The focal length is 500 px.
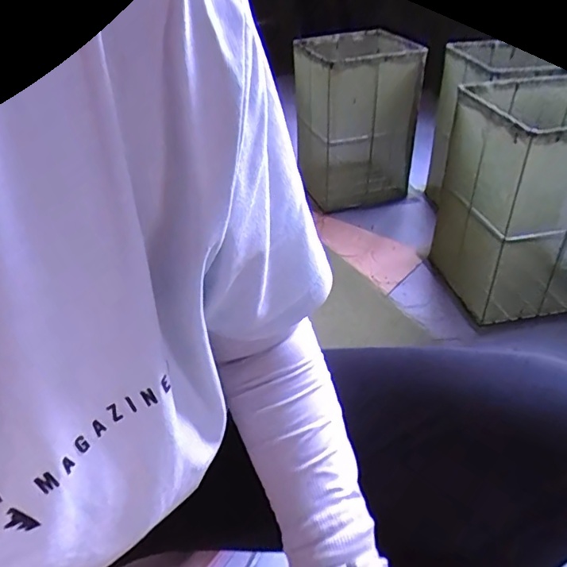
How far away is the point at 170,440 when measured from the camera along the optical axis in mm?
278

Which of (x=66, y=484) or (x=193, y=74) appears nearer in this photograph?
(x=193, y=74)

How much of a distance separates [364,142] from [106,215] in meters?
1.319

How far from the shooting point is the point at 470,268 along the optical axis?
1.139m

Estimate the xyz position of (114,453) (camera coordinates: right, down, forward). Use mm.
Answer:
(-87, 88, 260)

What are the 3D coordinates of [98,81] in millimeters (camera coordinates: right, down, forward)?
(-69, -75, 187)

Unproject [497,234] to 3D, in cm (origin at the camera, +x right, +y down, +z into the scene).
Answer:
(40.7, -9.3, 95.9)

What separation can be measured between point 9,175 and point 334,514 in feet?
0.895

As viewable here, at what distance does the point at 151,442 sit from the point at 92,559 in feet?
0.261

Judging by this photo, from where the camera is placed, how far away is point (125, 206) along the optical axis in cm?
21.0

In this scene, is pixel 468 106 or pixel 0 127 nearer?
pixel 0 127

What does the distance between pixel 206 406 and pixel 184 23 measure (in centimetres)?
21.8

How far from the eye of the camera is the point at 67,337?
0.718ft

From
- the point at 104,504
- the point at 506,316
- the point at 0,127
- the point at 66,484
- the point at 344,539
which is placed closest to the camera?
the point at 0,127

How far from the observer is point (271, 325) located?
1.044 ft

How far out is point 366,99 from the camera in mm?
1285

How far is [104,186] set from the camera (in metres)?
0.204

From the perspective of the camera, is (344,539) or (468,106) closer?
(344,539)

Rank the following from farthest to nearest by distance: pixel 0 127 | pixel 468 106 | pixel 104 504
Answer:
pixel 468 106, pixel 104 504, pixel 0 127

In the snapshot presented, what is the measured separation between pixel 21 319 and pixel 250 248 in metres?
0.106

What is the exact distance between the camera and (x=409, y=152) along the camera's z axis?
57.84 inches

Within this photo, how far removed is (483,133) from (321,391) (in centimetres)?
78.1

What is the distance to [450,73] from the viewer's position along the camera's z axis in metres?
1.172
